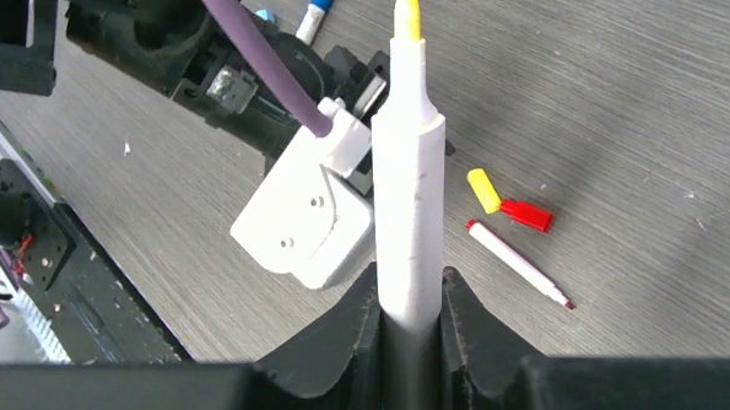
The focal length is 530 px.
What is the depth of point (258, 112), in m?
0.245
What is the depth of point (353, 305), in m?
0.110
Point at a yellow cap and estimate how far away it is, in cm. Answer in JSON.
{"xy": [479, 181], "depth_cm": 36.1}
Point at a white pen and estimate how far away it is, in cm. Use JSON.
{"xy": [486, 237], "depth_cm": 35.2}
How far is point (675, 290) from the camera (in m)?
0.304
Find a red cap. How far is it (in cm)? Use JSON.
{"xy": [525, 212], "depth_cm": 34.0}
